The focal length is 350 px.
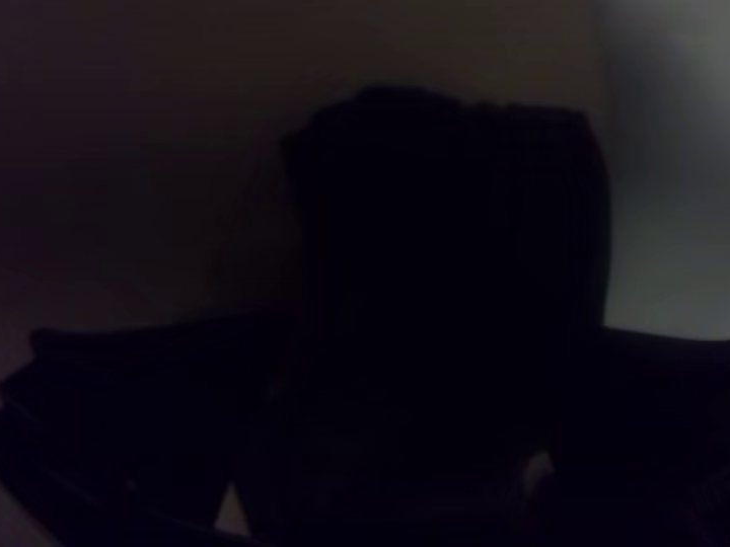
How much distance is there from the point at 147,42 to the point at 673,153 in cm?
59.5

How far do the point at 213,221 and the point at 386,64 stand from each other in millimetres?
99

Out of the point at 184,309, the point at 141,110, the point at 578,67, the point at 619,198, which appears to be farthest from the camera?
the point at 619,198

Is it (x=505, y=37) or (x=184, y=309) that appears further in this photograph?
(x=505, y=37)

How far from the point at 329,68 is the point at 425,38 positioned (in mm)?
63

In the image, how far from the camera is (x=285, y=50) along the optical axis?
0.107 meters

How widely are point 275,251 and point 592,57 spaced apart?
1.412 ft

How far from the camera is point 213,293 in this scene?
11.0 centimetres

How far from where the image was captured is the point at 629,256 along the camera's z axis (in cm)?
43.1

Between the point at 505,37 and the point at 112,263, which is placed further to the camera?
the point at 505,37

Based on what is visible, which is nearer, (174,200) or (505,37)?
(174,200)

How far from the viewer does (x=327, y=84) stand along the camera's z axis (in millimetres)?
120

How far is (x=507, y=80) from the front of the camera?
7.42 inches

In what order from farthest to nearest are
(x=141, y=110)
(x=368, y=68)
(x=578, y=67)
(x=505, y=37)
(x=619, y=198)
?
(x=619, y=198) > (x=578, y=67) > (x=505, y=37) > (x=368, y=68) > (x=141, y=110)

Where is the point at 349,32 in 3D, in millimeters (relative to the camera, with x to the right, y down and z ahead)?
(-9, -99, 120)

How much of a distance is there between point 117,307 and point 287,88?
0.096m

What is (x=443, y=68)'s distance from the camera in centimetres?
15.4

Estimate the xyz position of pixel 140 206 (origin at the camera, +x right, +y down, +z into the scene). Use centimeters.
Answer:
(-7.0, -1.8, 9.1)

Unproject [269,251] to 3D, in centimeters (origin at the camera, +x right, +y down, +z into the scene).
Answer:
(-3.4, -0.7, 12.0)

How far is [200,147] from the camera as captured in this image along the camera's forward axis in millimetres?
98

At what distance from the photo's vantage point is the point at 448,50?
0.505 ft

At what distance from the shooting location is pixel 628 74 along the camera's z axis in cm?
36.5

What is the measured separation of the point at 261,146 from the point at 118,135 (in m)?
0.051
